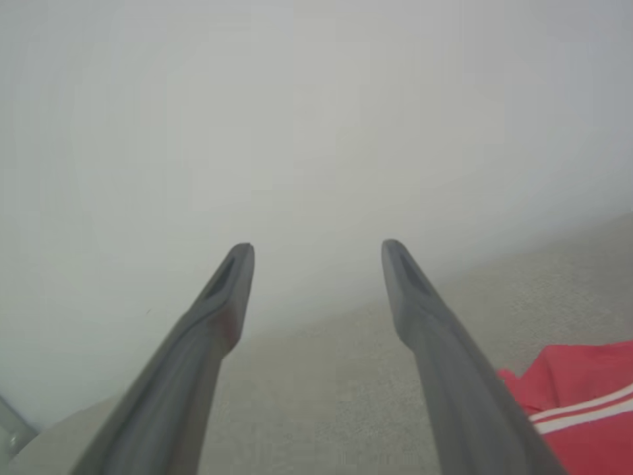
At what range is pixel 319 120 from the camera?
477 millimetres

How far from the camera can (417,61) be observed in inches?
17.98

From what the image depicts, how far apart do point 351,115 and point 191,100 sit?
230mm

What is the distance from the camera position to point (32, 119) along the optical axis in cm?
44.6

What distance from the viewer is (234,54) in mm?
440

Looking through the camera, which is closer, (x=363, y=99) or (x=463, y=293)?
(x=463, y=293)

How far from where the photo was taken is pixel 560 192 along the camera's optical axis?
54.4cm

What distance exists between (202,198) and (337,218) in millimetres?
214

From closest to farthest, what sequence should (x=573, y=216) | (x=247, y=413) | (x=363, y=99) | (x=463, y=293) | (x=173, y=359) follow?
1. (x=173, y=359)
2. (x=247, y=413)
3. (x=463, y=293)
4. (x=363, y=99)
5. (x=573, y=216)

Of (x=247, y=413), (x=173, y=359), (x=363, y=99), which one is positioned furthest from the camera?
(x=363, y=99)

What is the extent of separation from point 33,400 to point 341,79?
0.787 meters

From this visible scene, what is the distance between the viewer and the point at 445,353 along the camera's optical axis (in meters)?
0.067

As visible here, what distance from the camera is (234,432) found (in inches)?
11.92

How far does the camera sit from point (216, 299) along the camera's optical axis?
0.272ft

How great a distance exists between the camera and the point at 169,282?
1.805 ft

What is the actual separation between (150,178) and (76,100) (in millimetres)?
139

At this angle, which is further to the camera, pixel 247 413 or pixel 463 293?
pixel 463 293

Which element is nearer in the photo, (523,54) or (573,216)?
(523,54)

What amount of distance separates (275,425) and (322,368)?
73 mm

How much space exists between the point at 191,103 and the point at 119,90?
9.7 cm

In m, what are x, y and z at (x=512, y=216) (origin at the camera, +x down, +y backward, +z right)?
(-0.037, -0.554, 0.348)

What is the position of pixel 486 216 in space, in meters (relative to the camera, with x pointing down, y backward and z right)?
(-0.037, -0.549, 0.297)

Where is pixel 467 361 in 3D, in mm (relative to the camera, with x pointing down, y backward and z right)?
(25, -63, 30)
